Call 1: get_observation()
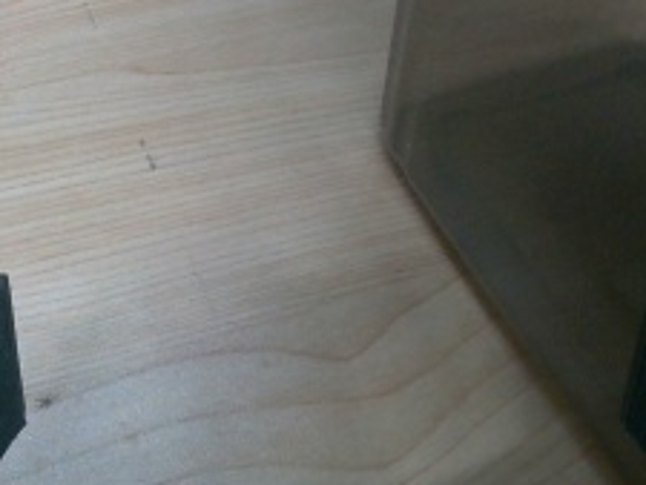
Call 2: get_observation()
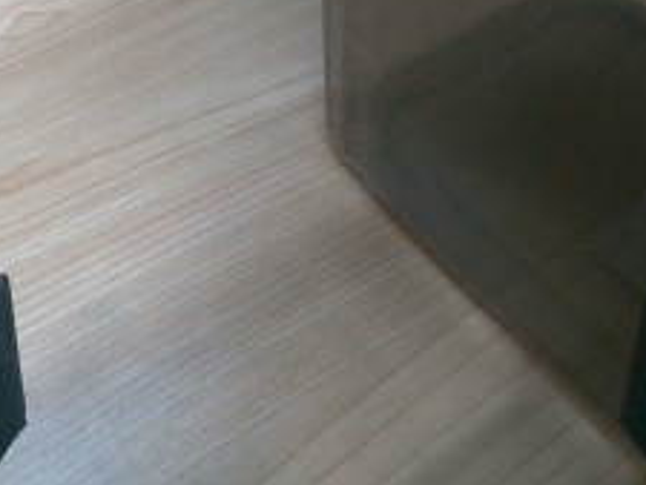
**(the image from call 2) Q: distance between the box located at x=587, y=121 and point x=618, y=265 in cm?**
2.3

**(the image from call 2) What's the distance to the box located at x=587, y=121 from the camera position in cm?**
9.4

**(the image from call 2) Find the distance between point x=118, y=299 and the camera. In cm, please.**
14.5

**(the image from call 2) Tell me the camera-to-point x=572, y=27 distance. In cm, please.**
8.9

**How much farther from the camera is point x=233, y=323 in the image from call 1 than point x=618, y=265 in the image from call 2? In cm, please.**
4.3

